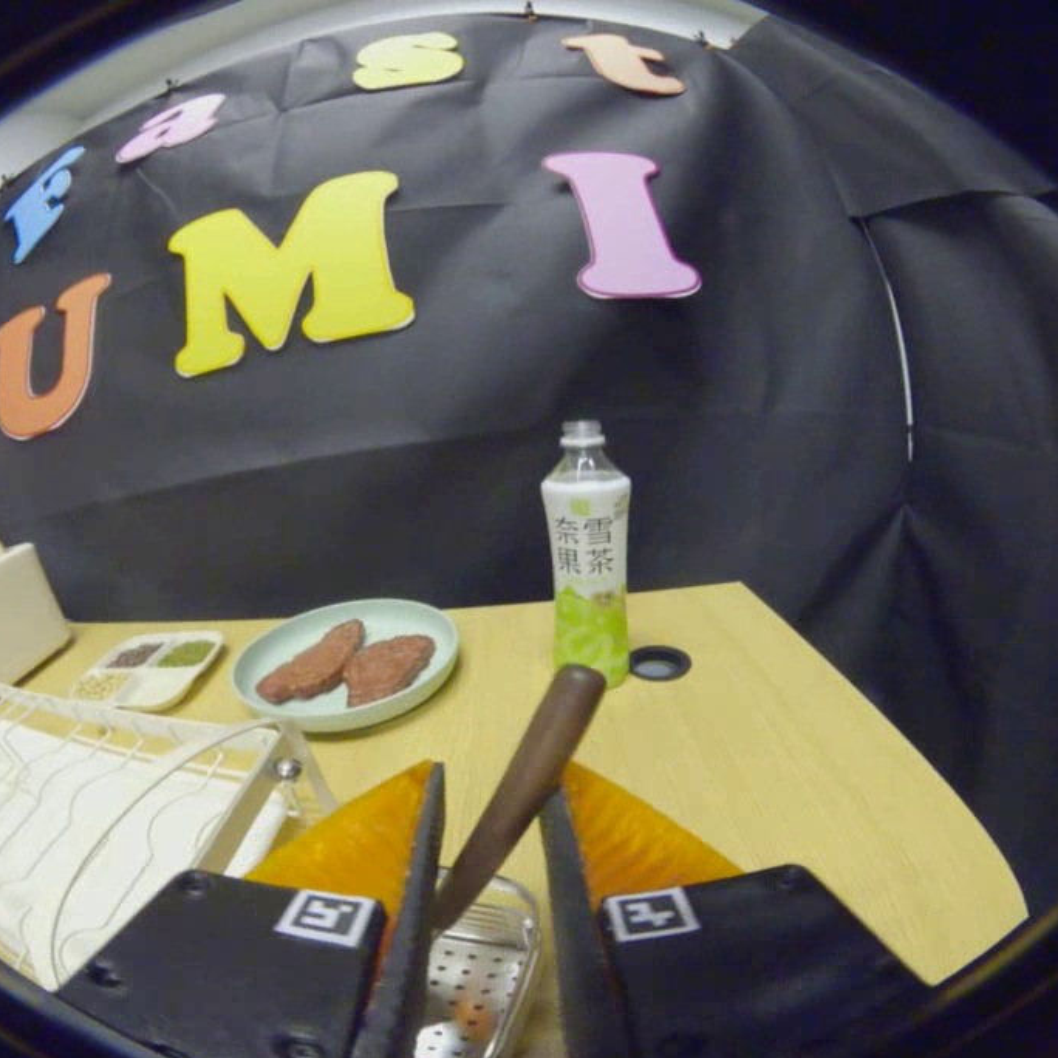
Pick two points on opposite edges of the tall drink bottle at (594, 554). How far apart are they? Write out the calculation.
Real size ≈ 4.9 cm
Edges: (551, 554), (627, 554)
Size in the image = 627 − 551 = 76 px
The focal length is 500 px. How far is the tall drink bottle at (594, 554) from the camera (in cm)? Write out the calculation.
Distance = focal length × real size ÷ size in the image = 500 × 4.9 ÷ 76 = 32.2 cm
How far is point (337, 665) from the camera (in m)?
0.394
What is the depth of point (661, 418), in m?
0.568
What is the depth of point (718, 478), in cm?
59.1
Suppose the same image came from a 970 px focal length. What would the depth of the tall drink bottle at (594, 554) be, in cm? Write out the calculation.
Distance = focal length × real size ÷ size in the image = 970 × 4.9 ÷ 76 = 62.5 cm
